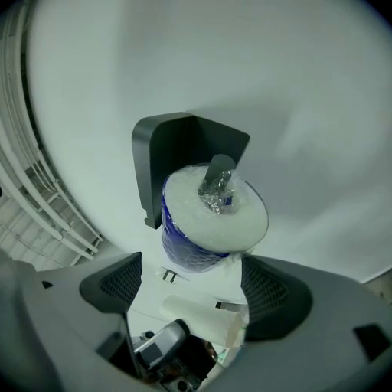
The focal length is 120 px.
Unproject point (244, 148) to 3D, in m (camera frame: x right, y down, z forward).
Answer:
(0.064, -0.063, 0.140)

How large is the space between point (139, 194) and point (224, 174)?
9.8cm

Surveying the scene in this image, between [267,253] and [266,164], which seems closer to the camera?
[266,164]

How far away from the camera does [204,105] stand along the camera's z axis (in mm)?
123

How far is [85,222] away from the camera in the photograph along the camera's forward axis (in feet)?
4.09

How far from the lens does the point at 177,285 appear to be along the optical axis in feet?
5.07

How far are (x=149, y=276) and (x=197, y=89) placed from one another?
2217 millimetres

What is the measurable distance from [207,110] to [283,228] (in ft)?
0.80

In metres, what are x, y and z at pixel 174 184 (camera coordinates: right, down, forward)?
(-0.018, -0.009, 0.095)

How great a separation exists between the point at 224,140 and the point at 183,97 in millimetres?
79

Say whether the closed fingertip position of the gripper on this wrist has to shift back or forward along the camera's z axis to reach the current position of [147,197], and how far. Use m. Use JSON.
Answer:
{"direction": "forward", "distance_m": 0.022}

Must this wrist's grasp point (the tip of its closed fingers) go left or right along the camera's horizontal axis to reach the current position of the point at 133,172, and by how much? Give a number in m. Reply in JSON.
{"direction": "left", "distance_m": 0.138}

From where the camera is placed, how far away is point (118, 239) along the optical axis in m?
1.09

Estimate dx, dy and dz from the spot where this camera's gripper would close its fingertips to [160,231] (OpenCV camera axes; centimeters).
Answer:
(-12.1, 7.6, 30.2)

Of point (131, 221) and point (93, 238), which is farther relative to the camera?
point (93, 238)

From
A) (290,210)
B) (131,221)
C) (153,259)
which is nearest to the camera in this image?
(290,210)

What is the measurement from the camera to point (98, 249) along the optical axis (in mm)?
1657

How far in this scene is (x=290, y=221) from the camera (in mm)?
180

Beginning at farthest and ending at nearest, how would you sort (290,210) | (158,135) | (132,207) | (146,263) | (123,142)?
1. (146,263)
2. (132,207)
3. (123,142)
4. (290,210)
5. (158,135)

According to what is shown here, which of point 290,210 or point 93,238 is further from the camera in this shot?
point 93,238

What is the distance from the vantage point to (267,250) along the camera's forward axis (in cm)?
25.7

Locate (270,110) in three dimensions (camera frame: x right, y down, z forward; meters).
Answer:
(0.084, -0.096, 0.101)

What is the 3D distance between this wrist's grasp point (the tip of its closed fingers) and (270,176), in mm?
150

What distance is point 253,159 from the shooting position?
146 mm

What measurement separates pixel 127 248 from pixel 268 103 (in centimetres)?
161.9

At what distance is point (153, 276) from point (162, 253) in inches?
58.54

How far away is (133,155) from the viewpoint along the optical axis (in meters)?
0.09
